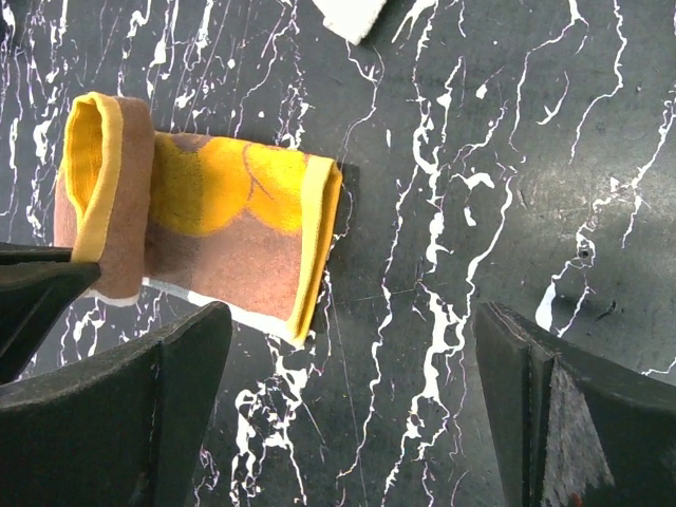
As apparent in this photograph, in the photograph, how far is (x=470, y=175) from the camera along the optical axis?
0.248 m

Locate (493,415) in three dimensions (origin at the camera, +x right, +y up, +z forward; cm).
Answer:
(4.4, -4.6, 12.5)

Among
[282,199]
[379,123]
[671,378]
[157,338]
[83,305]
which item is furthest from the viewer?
[83,305]

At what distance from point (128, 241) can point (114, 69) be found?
206mm

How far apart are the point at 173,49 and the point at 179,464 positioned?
347 millimetres

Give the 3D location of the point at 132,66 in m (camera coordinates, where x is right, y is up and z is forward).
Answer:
(-0.172, 0.157, 0.399)

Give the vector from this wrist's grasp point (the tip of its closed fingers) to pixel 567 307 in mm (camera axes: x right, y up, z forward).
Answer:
(112, -9, 74)

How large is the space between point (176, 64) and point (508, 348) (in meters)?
0.353

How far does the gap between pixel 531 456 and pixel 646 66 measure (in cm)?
19.7

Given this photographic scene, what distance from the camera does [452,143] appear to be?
0.253 m

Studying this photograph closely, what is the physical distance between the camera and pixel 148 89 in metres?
0.389

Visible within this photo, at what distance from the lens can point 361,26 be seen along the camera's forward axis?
10.26 inches

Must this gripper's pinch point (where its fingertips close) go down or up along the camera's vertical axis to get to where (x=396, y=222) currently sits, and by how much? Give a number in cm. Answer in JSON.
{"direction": "up", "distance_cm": 3.7}

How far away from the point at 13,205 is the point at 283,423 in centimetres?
39.8

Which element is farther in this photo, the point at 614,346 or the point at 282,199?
the point at 282,199

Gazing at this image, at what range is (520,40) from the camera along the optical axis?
0.757ft

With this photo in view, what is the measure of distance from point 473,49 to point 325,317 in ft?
0.603

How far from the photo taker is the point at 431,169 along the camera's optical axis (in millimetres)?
260

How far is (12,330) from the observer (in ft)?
0.761

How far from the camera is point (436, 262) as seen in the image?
26.0cm

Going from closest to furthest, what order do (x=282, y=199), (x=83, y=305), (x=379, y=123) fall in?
(x=379, y=123) < (x=282, y=199) < (x=83, y=305)

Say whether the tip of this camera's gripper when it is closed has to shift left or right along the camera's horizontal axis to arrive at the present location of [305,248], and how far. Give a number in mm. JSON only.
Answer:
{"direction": "left", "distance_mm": 24}

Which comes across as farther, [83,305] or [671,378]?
[83,305]

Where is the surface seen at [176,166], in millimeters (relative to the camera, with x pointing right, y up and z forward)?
(-121, 66, 357)

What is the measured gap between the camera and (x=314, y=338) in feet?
1.015

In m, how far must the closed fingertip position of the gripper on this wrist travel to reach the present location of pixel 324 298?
0.155

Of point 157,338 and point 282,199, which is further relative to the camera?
point 282,199
